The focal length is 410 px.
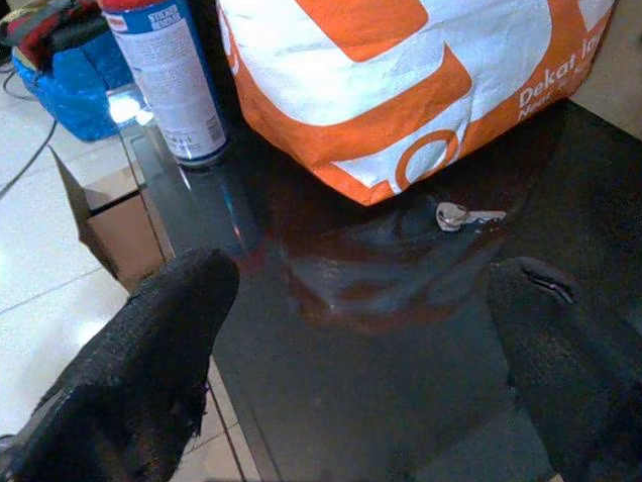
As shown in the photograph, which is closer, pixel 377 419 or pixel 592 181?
pixel 377 419

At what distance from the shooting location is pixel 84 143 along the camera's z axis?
4.277 ft

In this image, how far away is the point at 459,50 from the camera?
0.856 ft

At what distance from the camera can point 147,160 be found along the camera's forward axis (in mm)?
424

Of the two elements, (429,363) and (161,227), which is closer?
(429,363)

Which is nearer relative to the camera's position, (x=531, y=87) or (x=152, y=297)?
(x=152, y=297)

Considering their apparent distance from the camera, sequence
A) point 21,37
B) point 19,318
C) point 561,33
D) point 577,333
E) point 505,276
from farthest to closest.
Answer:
point 21,37 → point 19,318 → point 561,33 → point 505,276 → point 577,333

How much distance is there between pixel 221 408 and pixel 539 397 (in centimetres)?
25.4

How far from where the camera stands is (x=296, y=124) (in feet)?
0.956

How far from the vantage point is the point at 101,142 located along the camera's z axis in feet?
4.264

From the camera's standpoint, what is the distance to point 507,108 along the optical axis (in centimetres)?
32.2

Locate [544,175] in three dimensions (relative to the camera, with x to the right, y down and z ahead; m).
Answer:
(0.194, -0.057, 0.352)

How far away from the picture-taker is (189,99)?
1.143 feet

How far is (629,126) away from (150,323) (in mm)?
440

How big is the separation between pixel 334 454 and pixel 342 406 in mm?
28

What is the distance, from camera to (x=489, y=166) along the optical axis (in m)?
0.364

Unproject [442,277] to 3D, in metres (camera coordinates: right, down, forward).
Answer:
(0.092, 0.028, 0.308)

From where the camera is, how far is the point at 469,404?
255 millimetres

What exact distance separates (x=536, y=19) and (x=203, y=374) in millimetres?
310

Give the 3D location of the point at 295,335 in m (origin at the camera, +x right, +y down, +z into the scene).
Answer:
(-0.019, 0.070, 0.295)

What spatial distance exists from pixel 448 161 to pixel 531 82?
8.5 cm

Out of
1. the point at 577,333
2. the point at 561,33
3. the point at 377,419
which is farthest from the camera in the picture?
the point at 561,33

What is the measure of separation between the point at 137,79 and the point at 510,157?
0.328m
